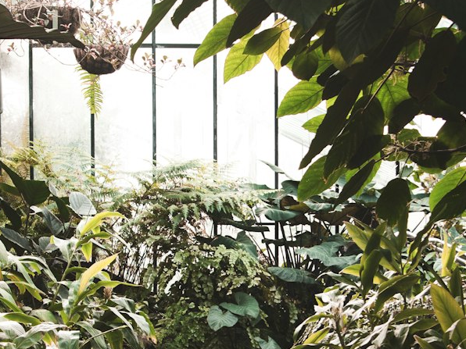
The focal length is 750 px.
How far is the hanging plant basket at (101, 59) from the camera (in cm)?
458.2
